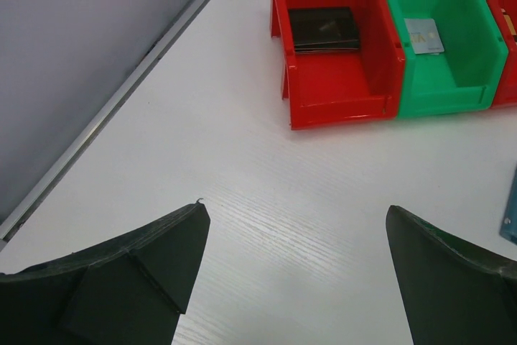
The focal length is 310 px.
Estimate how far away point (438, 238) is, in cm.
9.8
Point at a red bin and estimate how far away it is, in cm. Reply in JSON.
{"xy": [340, 85], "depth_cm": 37.8}
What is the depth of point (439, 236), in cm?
10.0
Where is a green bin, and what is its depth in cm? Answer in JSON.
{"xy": [452, 77], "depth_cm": 40.5}
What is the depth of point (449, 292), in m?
0.083
